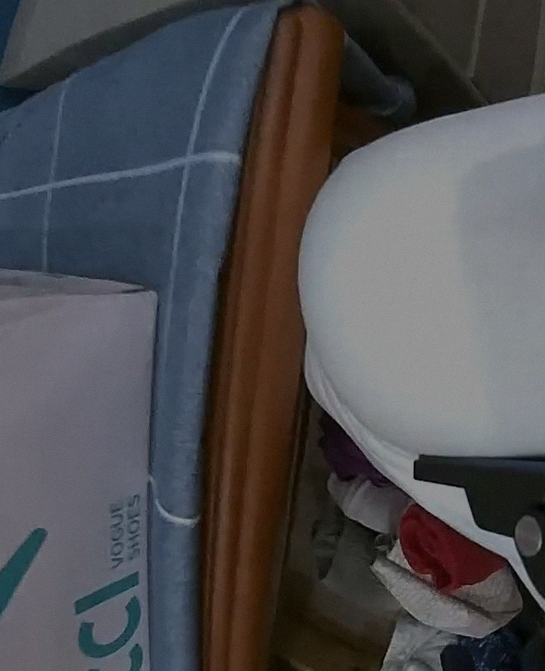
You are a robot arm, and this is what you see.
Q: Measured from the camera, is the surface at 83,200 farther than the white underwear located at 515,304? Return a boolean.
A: true
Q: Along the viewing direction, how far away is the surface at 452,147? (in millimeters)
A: The surface at 452,147 sits about 90 mm away.
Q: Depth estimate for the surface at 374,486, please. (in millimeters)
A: Looks like 371 mm.
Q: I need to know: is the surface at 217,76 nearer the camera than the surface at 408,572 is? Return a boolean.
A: true
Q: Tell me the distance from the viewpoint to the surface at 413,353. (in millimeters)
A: Looks like 95 mm.
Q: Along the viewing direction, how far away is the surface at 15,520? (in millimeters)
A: Roughly 173 mm.
